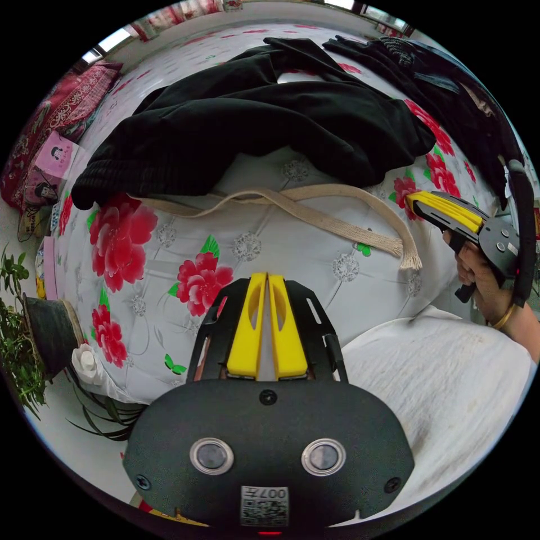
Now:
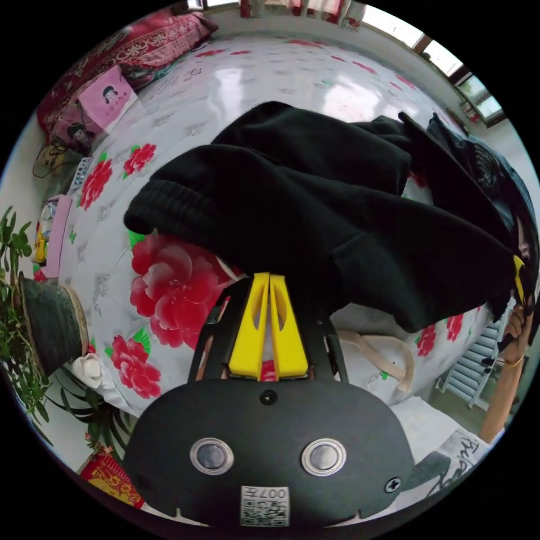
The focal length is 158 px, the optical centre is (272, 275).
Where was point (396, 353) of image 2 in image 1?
[366, 215]
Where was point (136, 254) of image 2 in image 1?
[92, 231]
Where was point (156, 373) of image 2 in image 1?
[118, 330]
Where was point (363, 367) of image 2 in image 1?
[315, 239]
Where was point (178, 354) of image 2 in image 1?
[124, 296]
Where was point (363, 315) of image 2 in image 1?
[275, 177]
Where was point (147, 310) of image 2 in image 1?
[102, 268]
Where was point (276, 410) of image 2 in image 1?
on the gripper
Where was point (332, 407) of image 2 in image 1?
on the gripper
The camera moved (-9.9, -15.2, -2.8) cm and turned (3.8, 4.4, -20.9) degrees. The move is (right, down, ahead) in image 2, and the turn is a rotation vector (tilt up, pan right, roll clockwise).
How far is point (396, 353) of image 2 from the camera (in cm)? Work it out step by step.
In image 1: (366, 215)
Lens distortion: too large to triangulate
Estimated depth ≈ 19.8 cm
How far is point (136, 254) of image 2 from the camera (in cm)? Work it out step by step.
In image 1: (92, 231)
Lens distortion: too large to triangulate
Estimated depth ≈ 17.6 cm
